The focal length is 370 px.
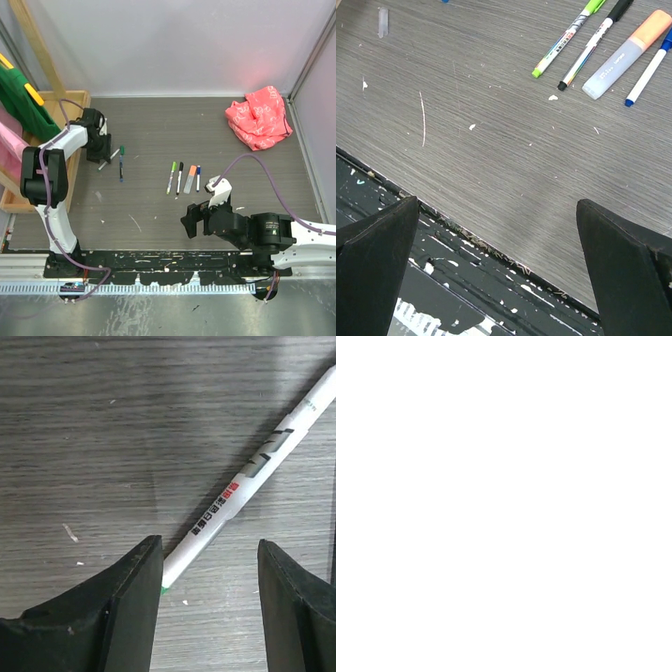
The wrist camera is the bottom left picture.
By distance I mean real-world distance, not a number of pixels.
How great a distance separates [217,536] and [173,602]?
53 mm

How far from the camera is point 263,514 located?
0.16 metres

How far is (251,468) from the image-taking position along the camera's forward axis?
13.7 cm

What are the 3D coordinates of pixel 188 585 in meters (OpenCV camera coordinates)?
(0.010, 0.040, 0.182)

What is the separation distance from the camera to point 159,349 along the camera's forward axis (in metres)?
0.12

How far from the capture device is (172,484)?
0.15m

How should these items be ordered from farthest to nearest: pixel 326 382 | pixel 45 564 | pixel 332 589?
pixel 45 564
pixel 326 382
pixel 332 589

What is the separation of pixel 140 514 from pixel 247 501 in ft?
0.15

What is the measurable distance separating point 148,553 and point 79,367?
6.7cm

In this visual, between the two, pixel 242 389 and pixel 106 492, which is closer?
pixel 242 389

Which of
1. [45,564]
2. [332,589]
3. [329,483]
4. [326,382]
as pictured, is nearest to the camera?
[332,589]

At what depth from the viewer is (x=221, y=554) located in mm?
171

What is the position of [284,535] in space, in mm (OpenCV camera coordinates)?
(53, 14, 164)

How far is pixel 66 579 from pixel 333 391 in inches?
5.60

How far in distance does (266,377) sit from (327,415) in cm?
2.9

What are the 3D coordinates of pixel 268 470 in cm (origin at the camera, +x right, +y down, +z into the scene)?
(3.8, -1.3, 13.5)

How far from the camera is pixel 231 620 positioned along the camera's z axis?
0.642 feet

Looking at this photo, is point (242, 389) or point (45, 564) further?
point (45, 564)

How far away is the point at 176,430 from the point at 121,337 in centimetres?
3.7

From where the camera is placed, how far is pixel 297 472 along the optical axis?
0.480 feet

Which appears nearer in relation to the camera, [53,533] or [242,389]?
[242,389]

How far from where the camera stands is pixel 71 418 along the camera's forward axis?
138 mm

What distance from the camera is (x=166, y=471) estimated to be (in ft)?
0.49
